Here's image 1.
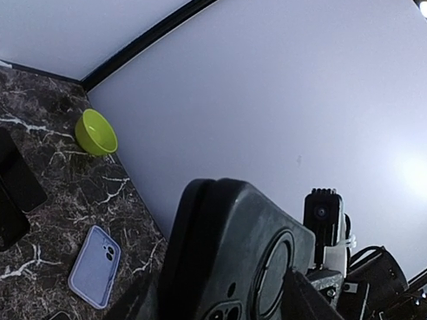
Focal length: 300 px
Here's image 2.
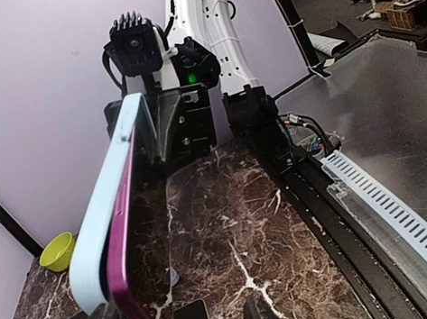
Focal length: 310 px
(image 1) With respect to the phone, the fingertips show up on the right side of the frame.
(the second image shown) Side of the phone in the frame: left.
